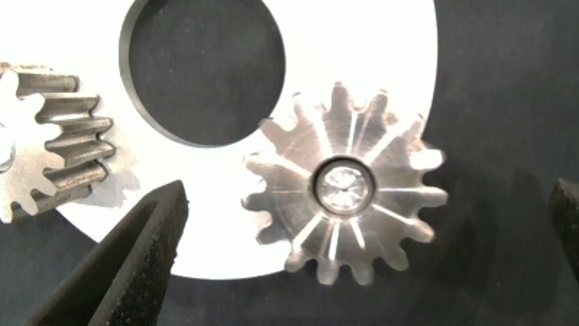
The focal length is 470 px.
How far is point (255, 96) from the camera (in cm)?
14.5
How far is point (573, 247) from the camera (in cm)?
11.7
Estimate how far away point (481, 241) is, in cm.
15.5
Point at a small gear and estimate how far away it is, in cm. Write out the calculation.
Position in the image: (10, 142)
Opposite edges: (1, 219), (18, 66)
Apparent span = √((18 - 1)² + (219 - 66)²) = 154 px
Physical span ≈ 4.0 cm
Depth = focal length × physical span / apparent span = 470 × 4.0 / 154 = 12.2 cm
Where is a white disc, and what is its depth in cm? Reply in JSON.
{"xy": [349, 3], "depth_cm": 13.0}
